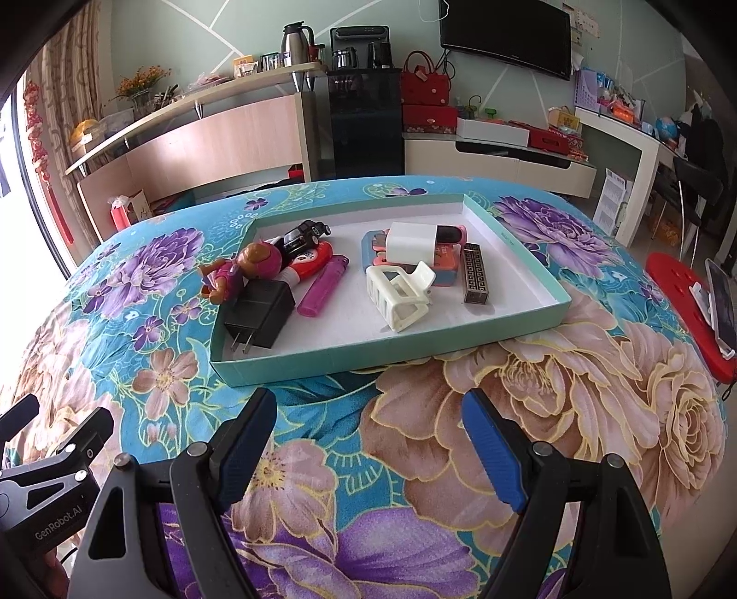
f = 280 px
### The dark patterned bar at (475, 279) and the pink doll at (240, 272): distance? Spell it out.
eight inches

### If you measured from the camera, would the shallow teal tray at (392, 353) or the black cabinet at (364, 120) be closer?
the shallow teal tray

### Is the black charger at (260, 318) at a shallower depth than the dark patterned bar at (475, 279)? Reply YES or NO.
YES

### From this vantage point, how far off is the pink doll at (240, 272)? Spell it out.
nine inches

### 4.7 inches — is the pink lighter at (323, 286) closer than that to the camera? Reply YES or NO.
NO

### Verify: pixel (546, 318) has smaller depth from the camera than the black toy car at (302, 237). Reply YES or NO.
YES

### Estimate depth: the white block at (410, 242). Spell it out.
nine inches

